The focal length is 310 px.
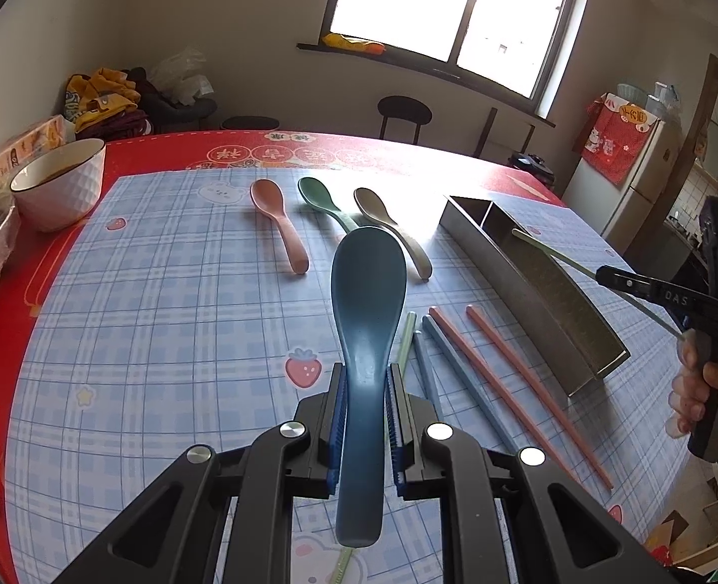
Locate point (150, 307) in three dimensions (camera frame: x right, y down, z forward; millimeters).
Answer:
(-164, 12, 203)

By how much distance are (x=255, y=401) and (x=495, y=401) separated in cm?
17.3

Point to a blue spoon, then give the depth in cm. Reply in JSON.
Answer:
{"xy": [367, 310], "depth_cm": 14.2}

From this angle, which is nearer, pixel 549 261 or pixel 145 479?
pixel 145 479

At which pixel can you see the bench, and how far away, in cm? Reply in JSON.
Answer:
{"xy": [166, 310], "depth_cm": 20.5}

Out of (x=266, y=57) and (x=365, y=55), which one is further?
(x=365, y=55)

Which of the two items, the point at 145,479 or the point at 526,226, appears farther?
the point at 526,226

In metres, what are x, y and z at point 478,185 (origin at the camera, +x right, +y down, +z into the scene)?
(0.239, -0.214, 0.562)

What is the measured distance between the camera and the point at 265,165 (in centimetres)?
41.9

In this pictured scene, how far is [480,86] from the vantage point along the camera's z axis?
1.265 meters

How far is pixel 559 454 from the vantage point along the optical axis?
180 millimetres

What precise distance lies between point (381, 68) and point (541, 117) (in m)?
1.060

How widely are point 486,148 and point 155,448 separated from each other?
6.027 feet

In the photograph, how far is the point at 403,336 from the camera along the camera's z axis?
0.237 meters

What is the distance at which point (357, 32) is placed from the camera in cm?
103.8

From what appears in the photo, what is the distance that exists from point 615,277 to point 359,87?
4.193 feet

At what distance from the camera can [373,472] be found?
0.089 metres

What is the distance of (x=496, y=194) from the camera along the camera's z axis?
55.0cm

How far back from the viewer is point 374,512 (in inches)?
3.05
